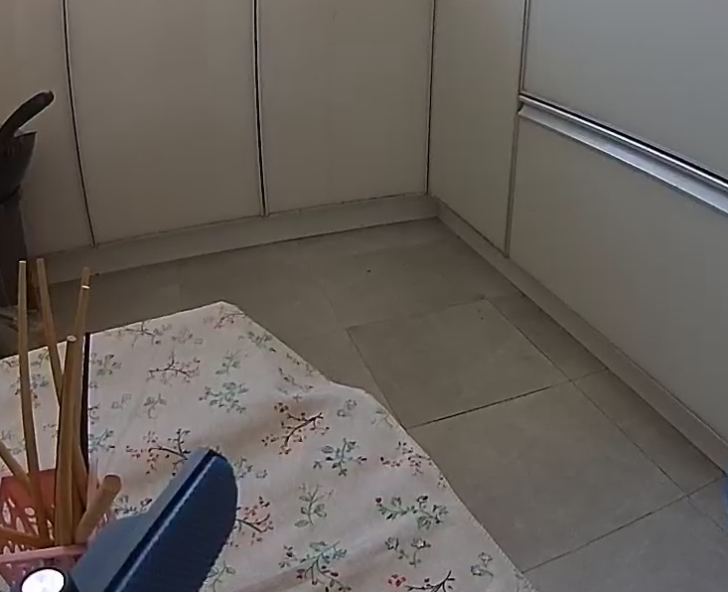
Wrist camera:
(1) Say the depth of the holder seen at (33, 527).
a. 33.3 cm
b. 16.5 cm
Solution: a. 33.3 cm
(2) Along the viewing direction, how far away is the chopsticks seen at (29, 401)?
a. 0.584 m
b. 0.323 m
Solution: b. 0.323 m
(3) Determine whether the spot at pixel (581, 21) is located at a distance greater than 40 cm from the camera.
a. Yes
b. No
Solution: a. Yes
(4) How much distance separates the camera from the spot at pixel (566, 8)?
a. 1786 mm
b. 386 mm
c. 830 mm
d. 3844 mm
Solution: c. 830 mm
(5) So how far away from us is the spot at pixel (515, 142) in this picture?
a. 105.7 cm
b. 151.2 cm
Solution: a. 105.7 cm
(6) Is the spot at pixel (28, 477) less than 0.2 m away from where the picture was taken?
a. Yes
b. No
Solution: b. No
